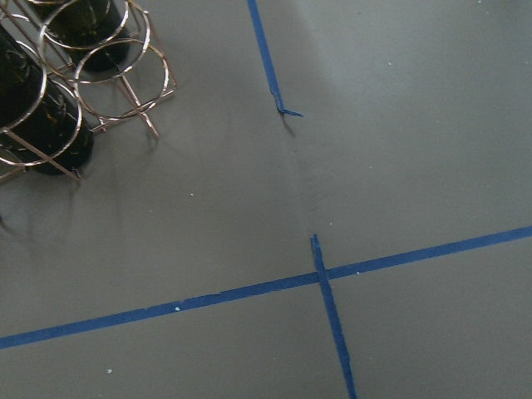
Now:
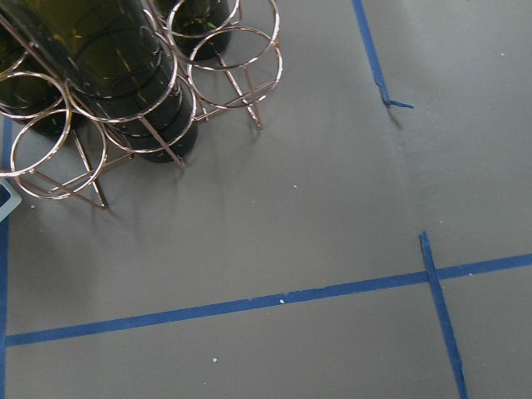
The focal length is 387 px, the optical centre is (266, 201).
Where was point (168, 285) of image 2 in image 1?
[62, 299]
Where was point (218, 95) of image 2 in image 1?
[116, 105]
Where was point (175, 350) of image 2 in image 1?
[69, 364]
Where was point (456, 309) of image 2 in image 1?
[344, 307]
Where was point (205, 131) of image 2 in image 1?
[102, 143]
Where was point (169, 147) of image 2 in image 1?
[54, 160]
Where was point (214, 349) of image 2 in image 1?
[108, 360]
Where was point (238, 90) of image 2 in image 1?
[136, 100]
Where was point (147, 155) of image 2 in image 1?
[37, 168]
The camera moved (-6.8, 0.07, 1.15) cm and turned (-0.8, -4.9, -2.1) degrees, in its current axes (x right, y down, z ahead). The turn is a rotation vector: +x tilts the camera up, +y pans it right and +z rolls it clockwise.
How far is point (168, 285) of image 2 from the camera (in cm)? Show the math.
In image 1: (62, 299)
Lens distortion: small
With the camera's turn undone = (62, 299) rotated by (0.8, 4.9, 2.1) degrees = (100, 283)
Shift in x = 100 − 168 = -68 px
Pixels from centre = 100 − 266 = -166 px
Depth = (focal length × move right − pixels from centre × move ahead) ÷ shift = (387 × (-6.8) − (-166) × 1.15) ÷ (-68) = (-2631.6 − (-190.9)) ÷ (-68) = -2440.7 ÷ (-68) = 35.9 cm
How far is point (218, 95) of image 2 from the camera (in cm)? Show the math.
In image 1: (116, 105)
Lens distortion: small
With the camera's turn undone = (116, 105) rotated by (0.8, 4.9, 2.1) degrees = (156, 97)
Shift in x = 156 − 218 = -62 px
Pixels from centre = 156 − 266 = -110 px
Depth = (focal length × move right − pixels from centre × move ahead) ÷ shift = (387 × (-6.8) − (-110) × 1.15) ÷ (-62) = (-2631.6 − (-126.5)) ÷ (-62) = -2505.1 ÷ (-62) = 40.4 cm
